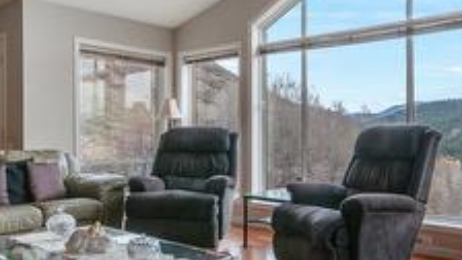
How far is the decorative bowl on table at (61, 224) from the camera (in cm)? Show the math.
Opposite edges: (50, 214), (72, 233)
Actual size ~ 17.1 cm
Size in pixels = sqrt((72 - 50)**2 + (233 - 214)**2) = 29 px
Focal length ~ 500 px
Distance from the camera = focal length * actual size / size in pixels = 500 * 17.1 / 29 = 294.8 cm
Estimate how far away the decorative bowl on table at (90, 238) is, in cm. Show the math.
Opposite edges: (66, 241), (111, 241)
Actual size ~ 23.5 cm
Size in pixels = 111 - 66 = 45 px
Distance from the camera = focal length * actual size / size in pixels = 500 * 23.5 / 45 = 261.1 cm
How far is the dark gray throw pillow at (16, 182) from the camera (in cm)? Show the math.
Opposite edges: (15, 161), (20, 204)
Actual size ~ 35.5 cm
Size in pixels = sqrt((20 - 15)**2 + (204 - 161)**2) = 43 px
Distance from the camera = focal length * actual size / size in pixels = 500 * 35.5 / 43 = 412.8 cm
